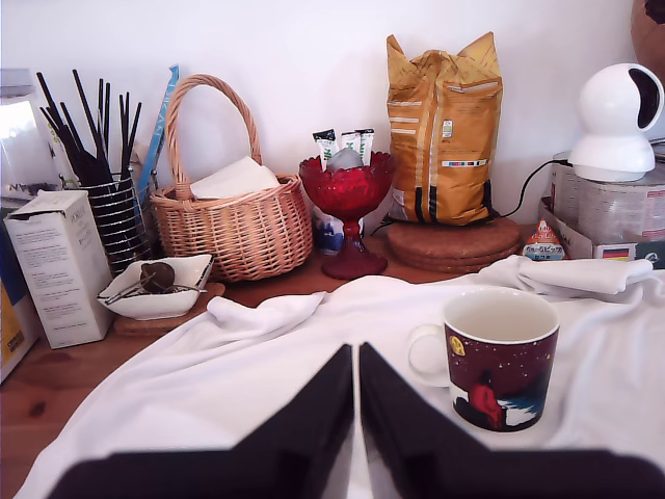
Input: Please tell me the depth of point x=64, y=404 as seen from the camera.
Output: approximately 418 millimeters
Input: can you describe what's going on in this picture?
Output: a mug sits on a white cloth in front of a black gripper. behind it, along a white wall, there's a wooden surface with a wicker basket, a red glass bowl on a stem, an orange-brown bag and a white camera-like device. on the left are a white box, a small white dish and a holder full of thin black sticks.
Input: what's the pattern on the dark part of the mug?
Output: a figure in red under a sky with little white specks
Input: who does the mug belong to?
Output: i can't tell who owns it from a photo.
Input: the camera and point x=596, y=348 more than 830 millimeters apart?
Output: no
